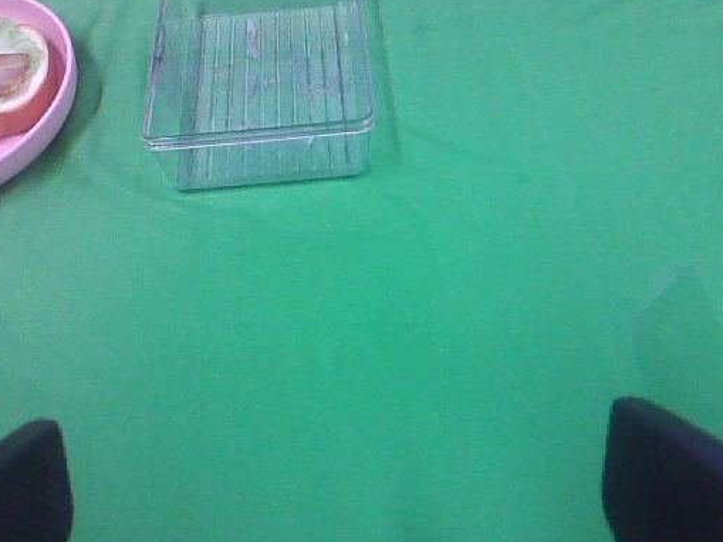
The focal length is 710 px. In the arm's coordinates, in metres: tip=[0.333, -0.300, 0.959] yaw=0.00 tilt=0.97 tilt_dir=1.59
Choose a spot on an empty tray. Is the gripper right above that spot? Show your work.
Empty tray: pixel (257, 87)
Going straight down, the gripper lands: below the picture
Gap right in the picture: about -0.044 m
Gap up in the picture: about 0.335 m
Picture right, in the arm's axes = (cos(yaw), sin(yaw)) = (cos(0.00), sin(0.00)) = (1.000, 0.000)
Picture up, in the arm's axes = (-sin(yaw), cos(yaw)) = (0.000, 1.000)
Move = gap right * picture right + gap up * picture up = -0.044 * (1.000, 0.000) + 0.335 * (0.000, 1.000) = (-0.044, 0.335) m
Target = tip + move = (0.333, -0.300) + (-0.044, 0.335) = (0.289, 0.035) m
Length of the move = sqrt((-0.044)^2 + 0.335^2) = 0.338 m
Lined up (within 0.02 m)? 0.338 >= 0.02, so no
